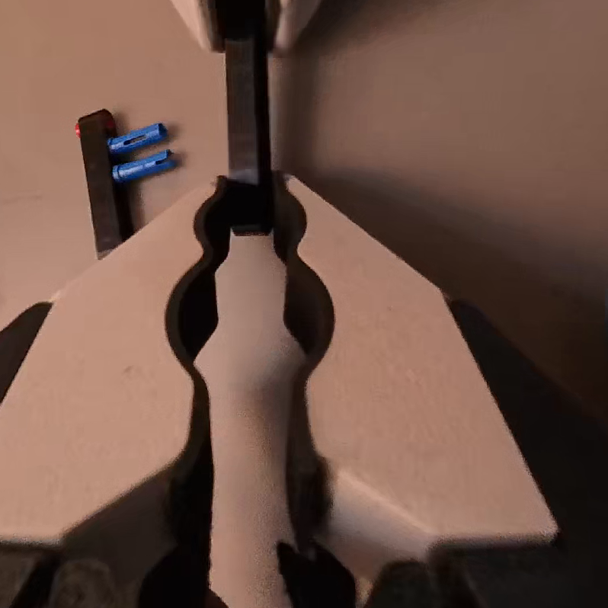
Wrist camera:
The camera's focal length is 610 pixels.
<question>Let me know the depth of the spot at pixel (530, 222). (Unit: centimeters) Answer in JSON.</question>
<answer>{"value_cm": 13.6}</answer>
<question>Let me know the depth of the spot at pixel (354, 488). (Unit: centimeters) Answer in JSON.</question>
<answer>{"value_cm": 7.0}</answer>
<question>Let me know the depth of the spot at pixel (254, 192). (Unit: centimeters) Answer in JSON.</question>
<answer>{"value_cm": 13.9}</answer>
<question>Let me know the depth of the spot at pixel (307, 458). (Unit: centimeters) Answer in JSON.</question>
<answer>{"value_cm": 7.4}</answer>
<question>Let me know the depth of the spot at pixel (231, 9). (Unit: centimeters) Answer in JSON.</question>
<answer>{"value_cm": 13.6}</answer>
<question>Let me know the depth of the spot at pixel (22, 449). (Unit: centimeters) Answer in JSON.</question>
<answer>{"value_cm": 7.1}</answer>
